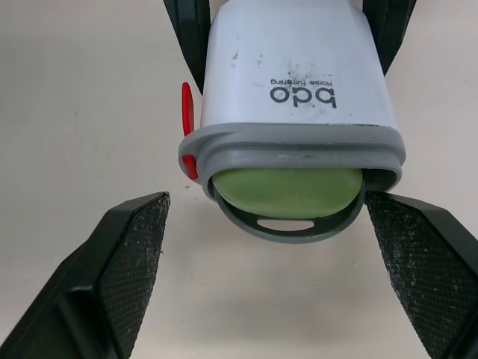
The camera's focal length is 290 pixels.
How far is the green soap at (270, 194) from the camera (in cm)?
8.7
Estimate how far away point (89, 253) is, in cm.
6.2
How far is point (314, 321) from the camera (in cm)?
11.2
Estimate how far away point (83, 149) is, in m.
0.14
